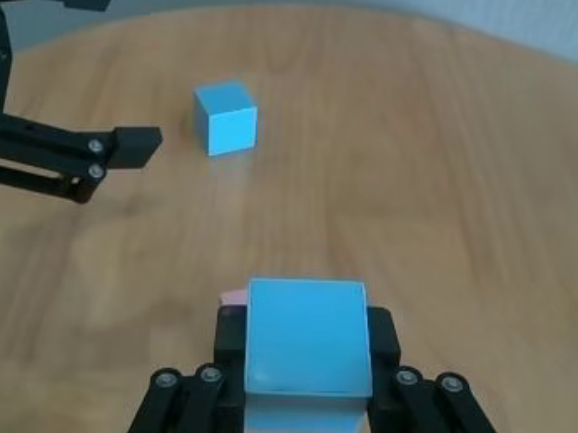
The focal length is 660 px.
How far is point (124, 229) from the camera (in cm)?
35.0
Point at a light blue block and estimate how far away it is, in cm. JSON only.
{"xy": [308, 325], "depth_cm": 15.0}
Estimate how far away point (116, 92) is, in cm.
44.5
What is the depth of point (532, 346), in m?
0.309
